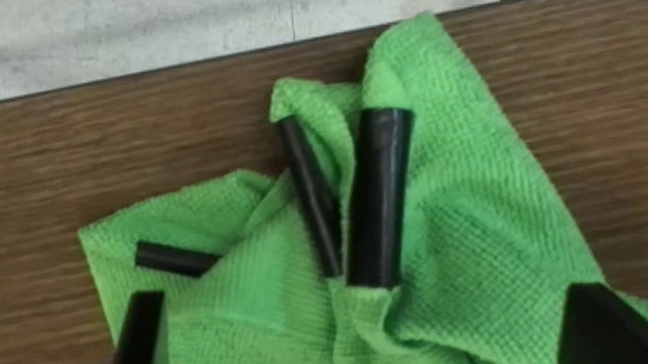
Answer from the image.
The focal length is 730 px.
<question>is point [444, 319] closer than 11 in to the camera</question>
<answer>Yes</answer>
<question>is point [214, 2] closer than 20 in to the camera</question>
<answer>No</answer>
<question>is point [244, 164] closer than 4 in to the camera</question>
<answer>No</answer>
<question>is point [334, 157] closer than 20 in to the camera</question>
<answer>Yes</answer>
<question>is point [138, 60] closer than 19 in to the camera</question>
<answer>No</answer>
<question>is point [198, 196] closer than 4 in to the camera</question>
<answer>No</answer>
